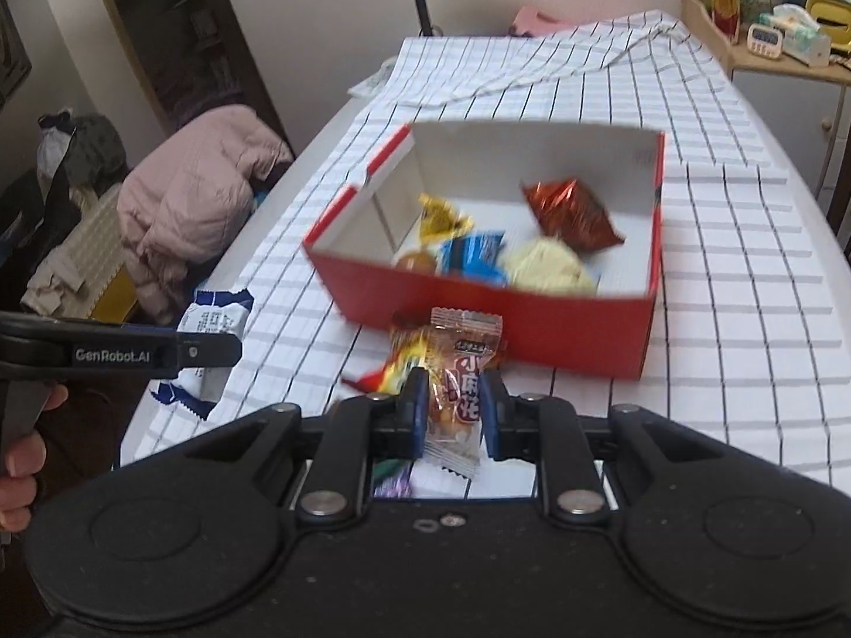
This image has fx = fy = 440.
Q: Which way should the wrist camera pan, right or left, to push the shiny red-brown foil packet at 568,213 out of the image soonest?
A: left
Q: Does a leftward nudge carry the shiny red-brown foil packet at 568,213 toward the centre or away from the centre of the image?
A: toward the centre
